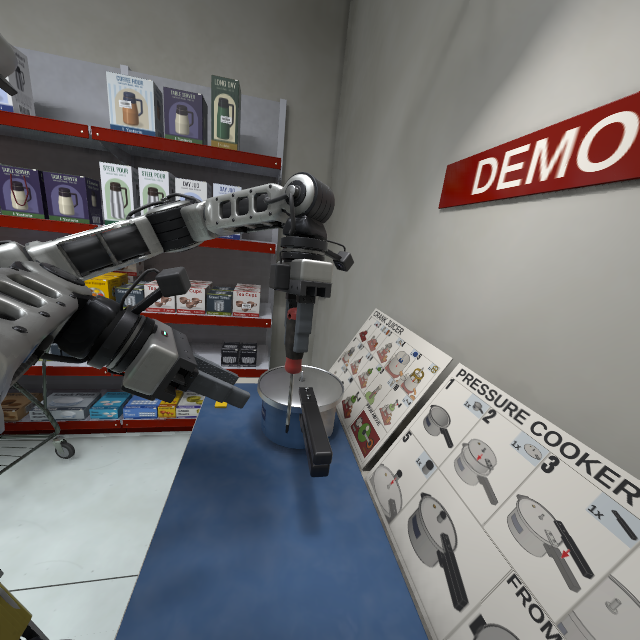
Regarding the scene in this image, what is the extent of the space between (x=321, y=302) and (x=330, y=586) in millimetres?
1737

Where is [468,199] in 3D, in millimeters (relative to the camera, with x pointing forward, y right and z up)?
(603, 319, 259)

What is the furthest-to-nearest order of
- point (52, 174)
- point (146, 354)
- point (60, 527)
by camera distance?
point (52, 174) > point (60, 527) > point (146, 354)

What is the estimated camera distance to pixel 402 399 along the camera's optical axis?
0.611m

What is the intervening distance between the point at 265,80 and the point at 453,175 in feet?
5.499

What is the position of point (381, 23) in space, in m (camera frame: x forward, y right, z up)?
(1.169, 0.256, 1.234)

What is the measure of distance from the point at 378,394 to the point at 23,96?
1.976 m

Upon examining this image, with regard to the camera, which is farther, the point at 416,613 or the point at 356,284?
the point at 356,284

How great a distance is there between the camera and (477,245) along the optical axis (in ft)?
1.898

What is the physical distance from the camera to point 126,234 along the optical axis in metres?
0.481

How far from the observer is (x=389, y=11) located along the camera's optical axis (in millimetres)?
1093

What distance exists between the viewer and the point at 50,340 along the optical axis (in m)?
0.225

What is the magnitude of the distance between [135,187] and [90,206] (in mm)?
232

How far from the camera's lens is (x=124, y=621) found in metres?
0.326

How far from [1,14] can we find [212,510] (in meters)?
2.558

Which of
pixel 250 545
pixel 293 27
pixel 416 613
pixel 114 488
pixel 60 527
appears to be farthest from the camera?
pixel 293 27

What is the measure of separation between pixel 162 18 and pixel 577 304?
2356mm

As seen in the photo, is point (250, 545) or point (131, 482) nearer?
point (250, 545)

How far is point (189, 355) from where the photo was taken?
0.300 meters

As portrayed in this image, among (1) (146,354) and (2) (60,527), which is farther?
(2) (60,527)

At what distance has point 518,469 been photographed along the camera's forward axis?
1.207 feet

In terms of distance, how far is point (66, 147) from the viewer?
5.225ft

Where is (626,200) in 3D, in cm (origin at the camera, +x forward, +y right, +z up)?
(34.3, 37.4, 14.6)
